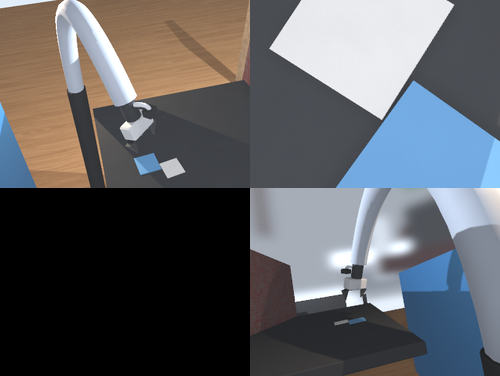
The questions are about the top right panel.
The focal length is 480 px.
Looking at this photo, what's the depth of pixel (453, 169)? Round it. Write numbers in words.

twenty-two centimetres

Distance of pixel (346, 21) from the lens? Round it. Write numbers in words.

twenty-three centimetres

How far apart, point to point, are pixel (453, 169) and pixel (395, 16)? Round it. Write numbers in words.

eight centimetres

